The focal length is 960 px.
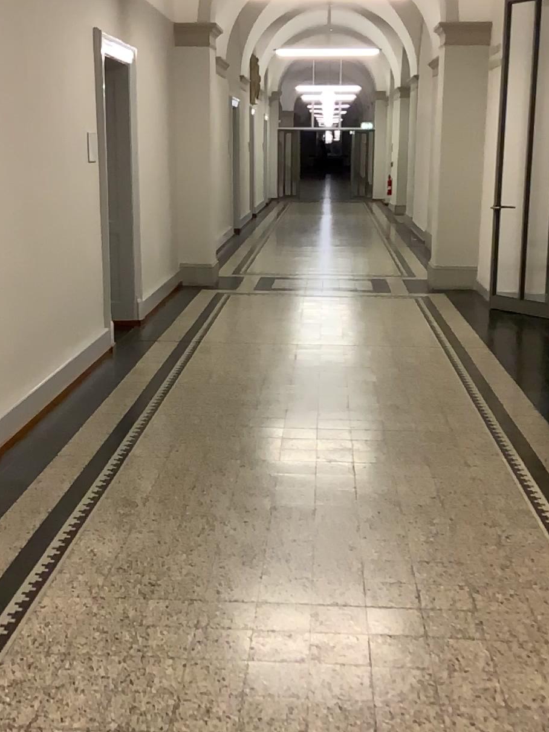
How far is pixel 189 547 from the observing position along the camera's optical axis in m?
4.10

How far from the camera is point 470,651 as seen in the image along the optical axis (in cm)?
330

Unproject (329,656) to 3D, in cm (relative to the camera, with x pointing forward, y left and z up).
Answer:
(326, -18, -96)

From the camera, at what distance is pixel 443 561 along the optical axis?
4018 mm

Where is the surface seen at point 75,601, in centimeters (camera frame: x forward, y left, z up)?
(361, 73, -87)

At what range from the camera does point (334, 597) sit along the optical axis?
12.1 ft

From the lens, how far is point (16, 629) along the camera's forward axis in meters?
3.40

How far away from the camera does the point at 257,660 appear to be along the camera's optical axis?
3231 millimetres

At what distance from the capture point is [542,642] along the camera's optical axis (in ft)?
11.1

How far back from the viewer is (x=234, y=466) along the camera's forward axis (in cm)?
501

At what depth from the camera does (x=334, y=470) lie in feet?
16.4
